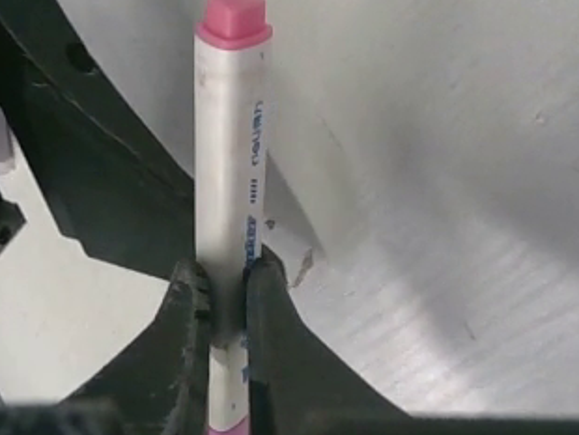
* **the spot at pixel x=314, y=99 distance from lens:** 7.5 inches.
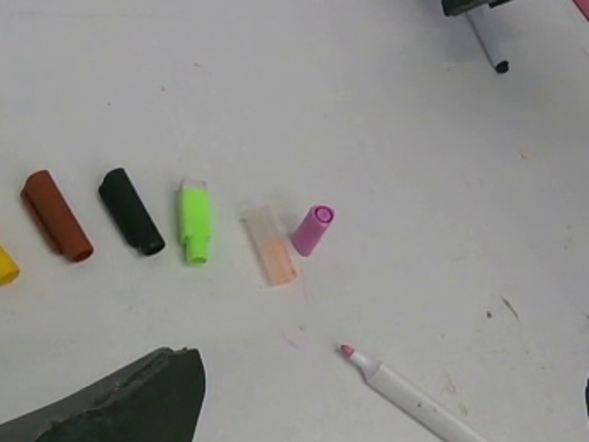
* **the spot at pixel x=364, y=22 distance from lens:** 17.5 inches.
